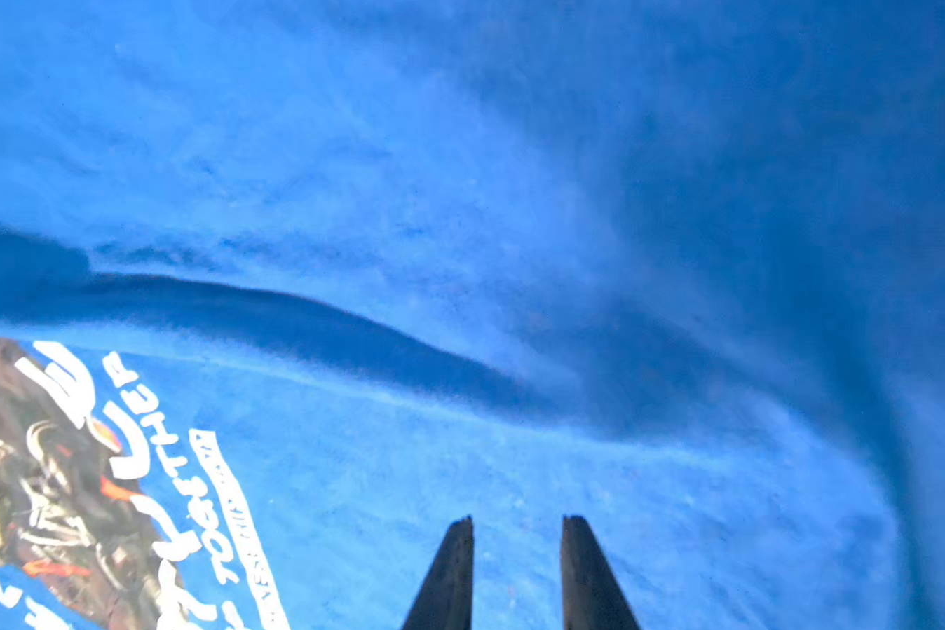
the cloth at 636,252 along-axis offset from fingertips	3.6 centimetres
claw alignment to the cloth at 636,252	right: 3.0 centimetres and up: 4.6 centimetres
